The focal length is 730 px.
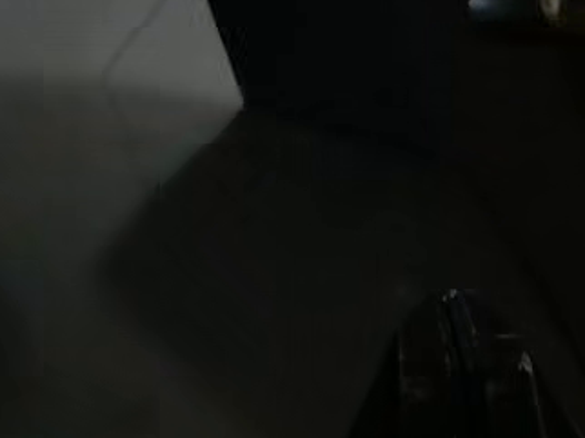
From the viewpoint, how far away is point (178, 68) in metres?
0.96

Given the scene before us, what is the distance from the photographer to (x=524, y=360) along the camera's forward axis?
84 millimetres

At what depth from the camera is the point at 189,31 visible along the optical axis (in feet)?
3.11

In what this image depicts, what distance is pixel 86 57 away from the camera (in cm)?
95.7

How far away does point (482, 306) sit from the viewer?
0.310 ft
